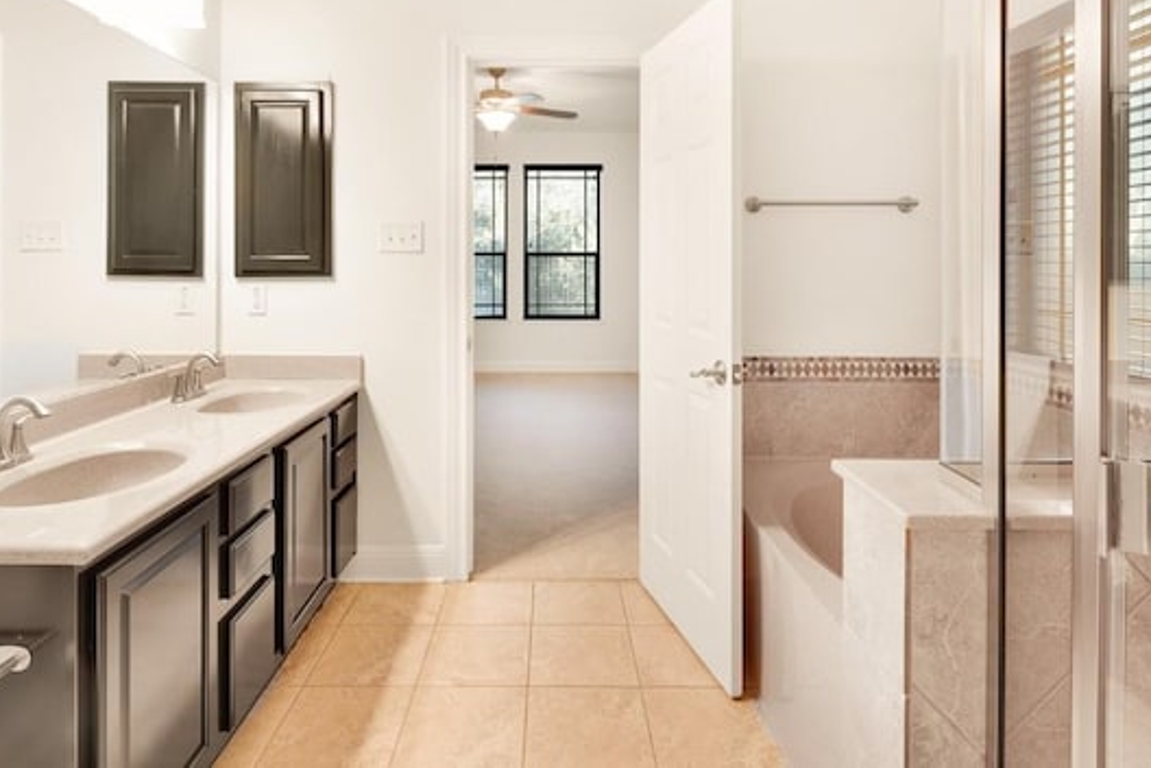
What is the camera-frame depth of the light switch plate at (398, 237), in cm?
284.8
